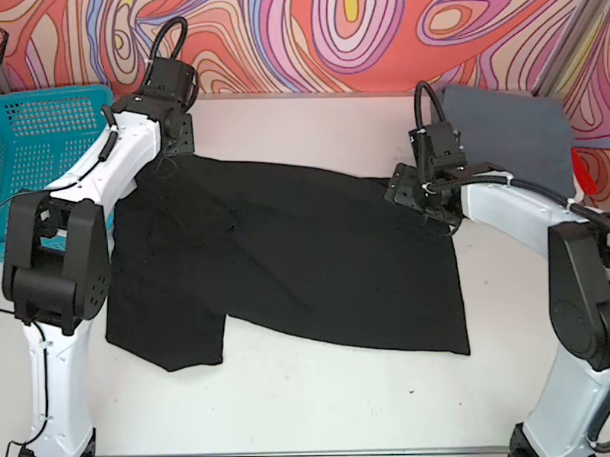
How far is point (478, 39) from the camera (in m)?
1.184
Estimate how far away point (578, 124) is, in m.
1.165
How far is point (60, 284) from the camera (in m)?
0.553
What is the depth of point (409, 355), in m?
0.874
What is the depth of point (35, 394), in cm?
60.9
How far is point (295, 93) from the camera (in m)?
1.297
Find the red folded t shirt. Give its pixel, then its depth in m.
(589, 185), 1.058 m
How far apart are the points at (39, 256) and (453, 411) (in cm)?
63.4
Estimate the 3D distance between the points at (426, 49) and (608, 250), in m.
0.723
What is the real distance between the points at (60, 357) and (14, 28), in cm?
77.2
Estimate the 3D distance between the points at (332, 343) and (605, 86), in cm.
72.1
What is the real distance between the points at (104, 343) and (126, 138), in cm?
39.9
